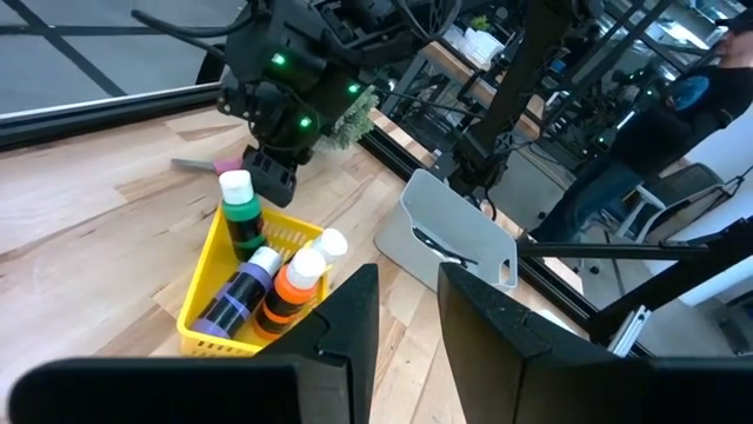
What's the grasp width for the green bottle? Answer in a sentence.
I'd put it at 0.031 meters.

Length of the green bottle? Tell me briefly.
Best guess, 0.078 meters.

Roughly how far is the gray bin at 432,211 from the green bottle at 241,206 in the actual scene? Answer in a sentence.
They're about 0.347 meters apart.

Which is farther out, the green bottle or the gray bin? Answer in a sentence.
The gray bin is further away.

